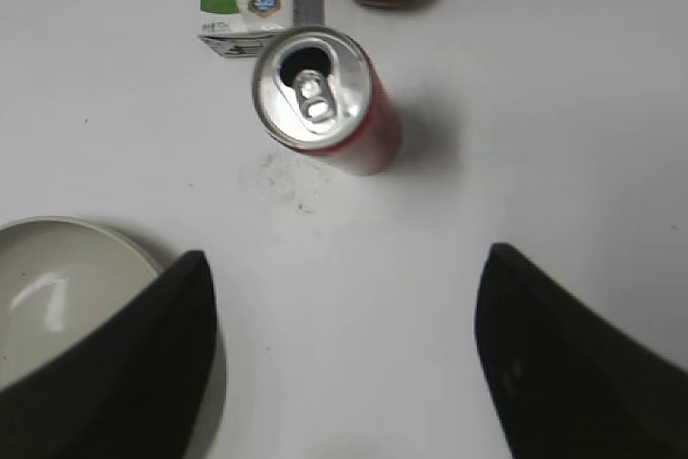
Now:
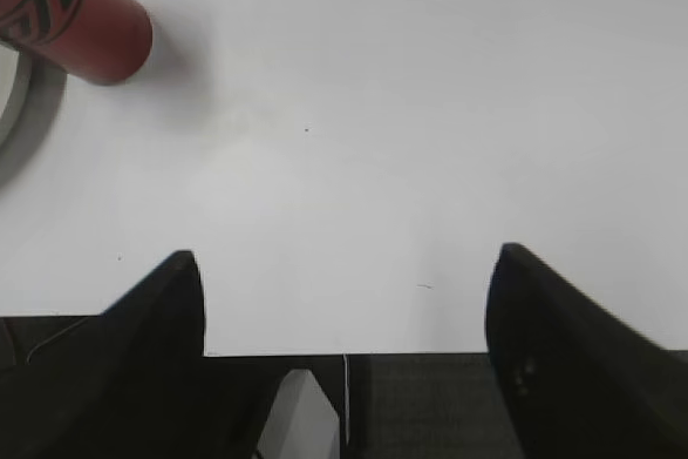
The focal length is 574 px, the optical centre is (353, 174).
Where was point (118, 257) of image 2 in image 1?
out of view
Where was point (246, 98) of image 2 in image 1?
[386, 447]
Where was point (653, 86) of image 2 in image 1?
out of view
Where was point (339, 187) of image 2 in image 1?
out of view
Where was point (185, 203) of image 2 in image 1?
out of view
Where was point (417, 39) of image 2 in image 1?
hidden
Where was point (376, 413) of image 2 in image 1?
out of view
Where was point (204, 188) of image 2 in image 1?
out of view
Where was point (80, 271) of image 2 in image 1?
out of view
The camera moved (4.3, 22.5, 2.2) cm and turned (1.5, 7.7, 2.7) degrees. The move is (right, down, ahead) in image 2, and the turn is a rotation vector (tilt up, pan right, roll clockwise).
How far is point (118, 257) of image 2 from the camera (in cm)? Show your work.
Match in image 1: out of view, so can't triangulate
Estimated depth ≈ 33.2 cm
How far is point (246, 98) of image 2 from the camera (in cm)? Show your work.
Match in image 1: (386, 447)
Lens distortion: small
With the camera's turn undone = (386, 447) rotated by (-1.5, -7.7, -2.7) degrees = (322, 466)
Shift in y = 466 - 98 = 368 px
Pixels from centre = 466 - 174 = 292 px
Depth = (focal length * move down - pixels from centre * move ahead) / shift = (574 * 22.5 - 292 * 2.2) / 368 = (12915 - 642.4) / 368 = 12272.6 / 368 = 33.3 cm
